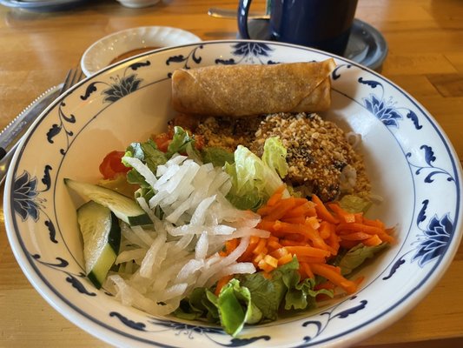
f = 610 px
1. Report the depth value at the shredded carrot @ (309, 238).
12.4 inches.
2. Who's closer to the camera, the cucumber slice @ (98, 239) or the fried spring roll wrapper?
The cucumber slice.
3. From the camera, how far is the small white sauce dish @ (132, 45)?
19.6 inches.
4. Any idea how far the cucumber slice @ (98, 239) is from the small white sauce dish @ (132, 45)?
9.3 inches.
5. How far from the shredded daikon radish @ (181, 237) is the fried spring roll wrapper @ (254, 89)?
4.7 inches.
